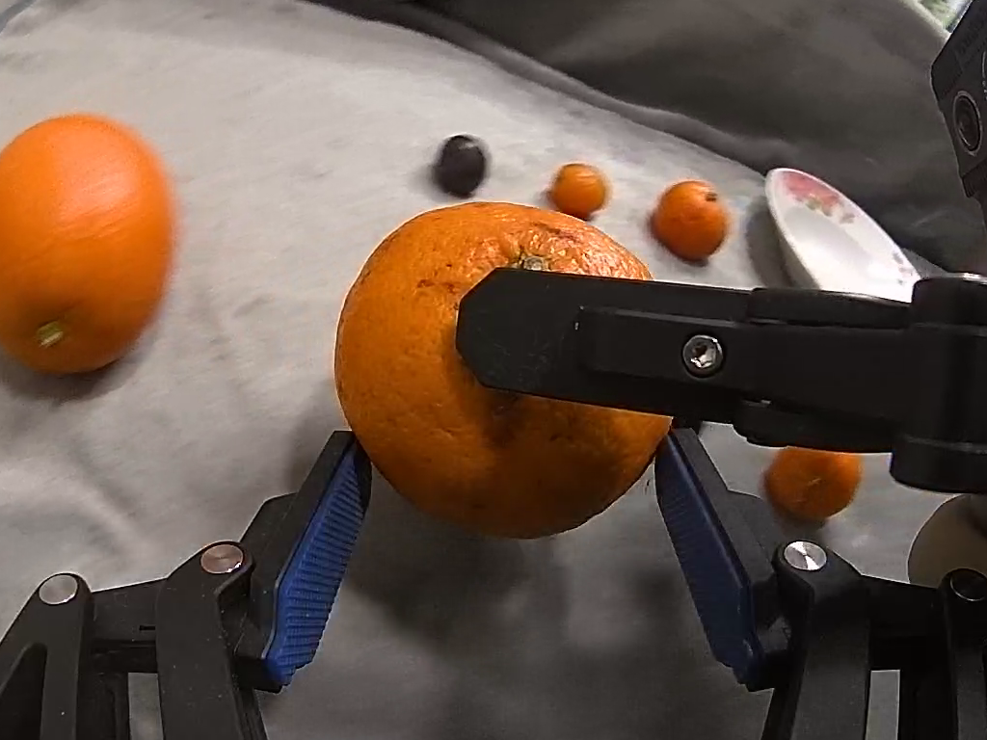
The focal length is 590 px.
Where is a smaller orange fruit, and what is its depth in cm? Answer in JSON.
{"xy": [688, 219], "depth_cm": 28.5}
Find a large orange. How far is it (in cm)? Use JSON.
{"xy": [72, 210], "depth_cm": 10.8}
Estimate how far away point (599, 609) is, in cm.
15.1
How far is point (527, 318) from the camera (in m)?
0.090
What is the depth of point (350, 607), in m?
0.126
